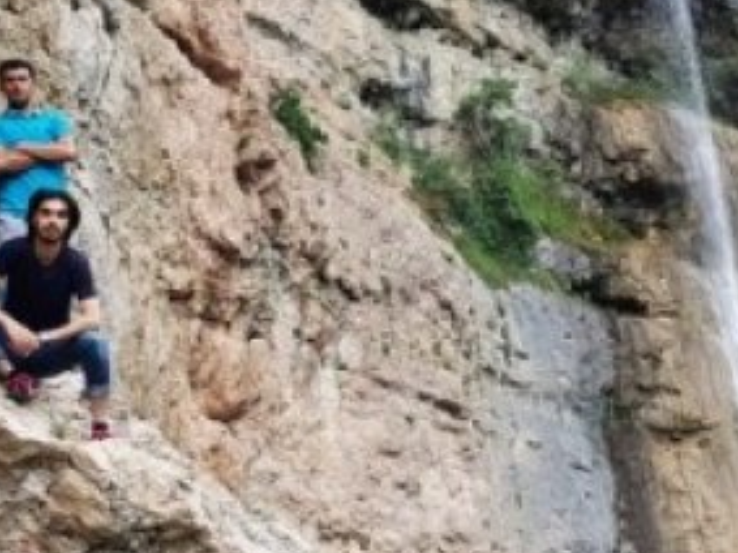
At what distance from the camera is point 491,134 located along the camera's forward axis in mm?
23677

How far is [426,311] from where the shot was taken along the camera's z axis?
2053cm

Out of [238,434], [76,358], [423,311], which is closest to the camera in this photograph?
[76,358]

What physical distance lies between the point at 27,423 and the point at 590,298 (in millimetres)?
14677

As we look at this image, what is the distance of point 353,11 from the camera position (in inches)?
908

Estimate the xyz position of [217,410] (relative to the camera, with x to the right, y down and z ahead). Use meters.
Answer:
(-1.22, 1.08, 17.11)

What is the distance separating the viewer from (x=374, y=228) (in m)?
20.7

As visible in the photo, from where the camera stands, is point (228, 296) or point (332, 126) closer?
point (228, 296)

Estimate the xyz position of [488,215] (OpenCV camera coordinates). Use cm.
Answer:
(130, -66, 2281)

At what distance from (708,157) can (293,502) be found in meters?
10.1

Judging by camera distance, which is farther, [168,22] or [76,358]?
[168,22]

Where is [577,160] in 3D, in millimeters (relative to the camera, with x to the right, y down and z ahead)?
(2452, -1363, 24704)

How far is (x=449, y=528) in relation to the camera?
1918 cm

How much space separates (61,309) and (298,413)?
344 inches

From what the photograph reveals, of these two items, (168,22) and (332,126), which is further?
(332,126)

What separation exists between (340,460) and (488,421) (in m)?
2.40

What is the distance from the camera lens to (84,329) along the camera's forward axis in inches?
379

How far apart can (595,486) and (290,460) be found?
4344mm

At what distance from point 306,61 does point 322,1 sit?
3.02ft

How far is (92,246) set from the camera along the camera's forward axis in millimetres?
14422

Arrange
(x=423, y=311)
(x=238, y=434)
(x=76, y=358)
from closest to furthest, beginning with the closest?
(x=76, y=358), (x=238, y=434), (x=423, y=311)

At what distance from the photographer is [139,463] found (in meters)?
9.31

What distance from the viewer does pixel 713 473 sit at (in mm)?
22009
